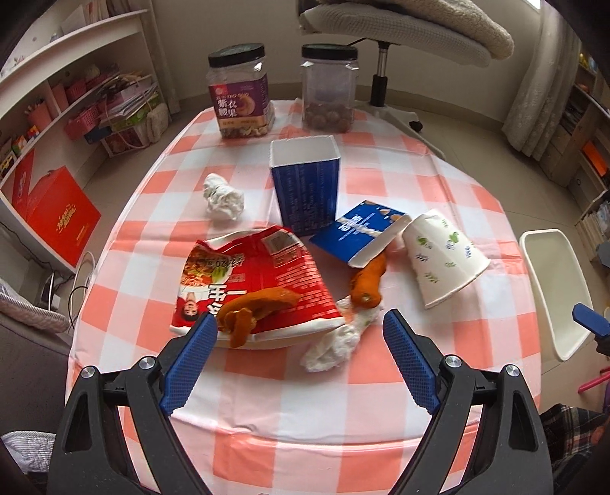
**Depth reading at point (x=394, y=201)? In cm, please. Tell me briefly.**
Maybe 28.6 centimetres.

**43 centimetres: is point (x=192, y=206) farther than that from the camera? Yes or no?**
No.

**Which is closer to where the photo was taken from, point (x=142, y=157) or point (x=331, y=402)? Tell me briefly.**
Point (x=331, y=402) is nearer the lens.

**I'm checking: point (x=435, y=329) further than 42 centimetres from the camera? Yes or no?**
No.

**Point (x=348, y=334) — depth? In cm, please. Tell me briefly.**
About 17.8 centimetres from the camera.

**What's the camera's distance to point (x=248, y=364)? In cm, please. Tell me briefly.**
The camera is 19.0 centimetres from point (x=248, y=364).

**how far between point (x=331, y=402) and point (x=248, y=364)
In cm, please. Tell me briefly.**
Close to 8.0 centimetres.

